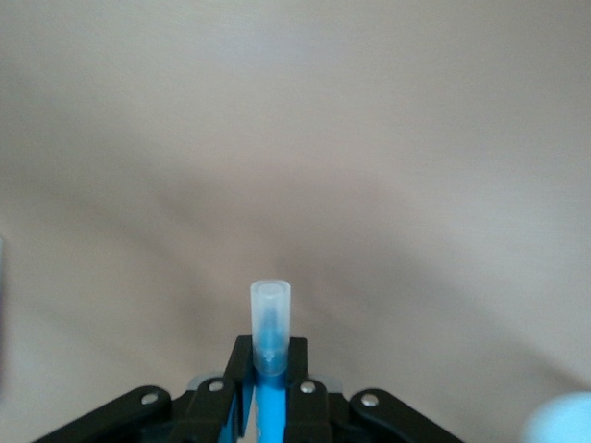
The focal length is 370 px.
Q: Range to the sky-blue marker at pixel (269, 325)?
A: about 0.138 m
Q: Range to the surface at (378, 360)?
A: about 0.255 m
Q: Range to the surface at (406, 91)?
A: about 0.210 m
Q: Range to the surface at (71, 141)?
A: about 0.215 m
